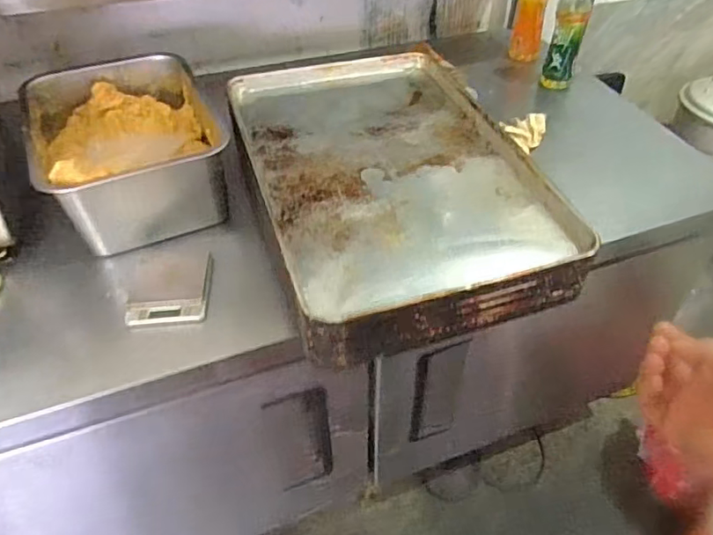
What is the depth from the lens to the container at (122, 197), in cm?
89.6
